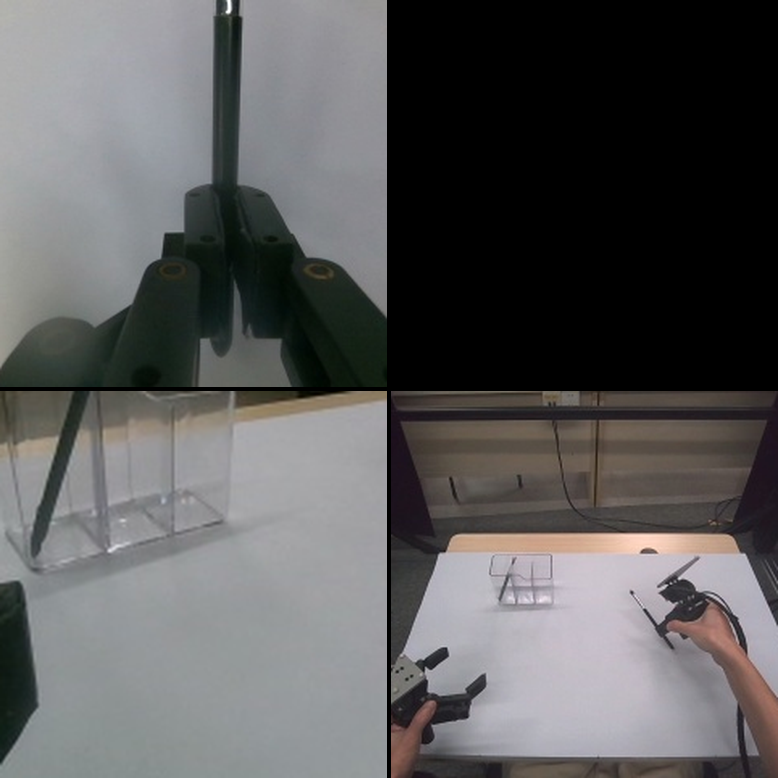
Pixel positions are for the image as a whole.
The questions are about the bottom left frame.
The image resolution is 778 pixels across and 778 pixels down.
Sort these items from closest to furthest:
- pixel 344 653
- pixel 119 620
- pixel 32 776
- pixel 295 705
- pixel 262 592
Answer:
1. pixel 32 776
2. pixel 295 705
3. pixel 344 653
4. pixel 119 620
5. pixel 262 592

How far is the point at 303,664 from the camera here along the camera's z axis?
9.69 inches

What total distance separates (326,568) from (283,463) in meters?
0.156

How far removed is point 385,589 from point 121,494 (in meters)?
0.152

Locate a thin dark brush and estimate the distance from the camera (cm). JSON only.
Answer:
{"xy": [72, 433], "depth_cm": 27.3}

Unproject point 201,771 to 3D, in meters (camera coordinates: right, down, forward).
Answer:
(0.003, 0.066, 0.200)

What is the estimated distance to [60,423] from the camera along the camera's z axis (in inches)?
10.51

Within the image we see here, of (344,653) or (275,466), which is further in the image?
(275,466)

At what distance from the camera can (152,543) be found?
33.5cm

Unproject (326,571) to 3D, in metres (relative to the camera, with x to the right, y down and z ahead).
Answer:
(0.076, -0.007, 0.309)

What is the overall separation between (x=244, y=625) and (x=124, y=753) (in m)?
0.090

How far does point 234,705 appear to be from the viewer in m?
0.226

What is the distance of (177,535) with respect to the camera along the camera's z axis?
1.125 ft

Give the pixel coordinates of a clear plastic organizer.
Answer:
[131, 451]

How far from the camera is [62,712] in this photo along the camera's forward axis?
0.224m

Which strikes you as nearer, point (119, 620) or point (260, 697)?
point (260, 697)

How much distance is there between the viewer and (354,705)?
0.225 meters

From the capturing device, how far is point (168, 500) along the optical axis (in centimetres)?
32.3

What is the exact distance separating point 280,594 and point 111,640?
0.091 metres
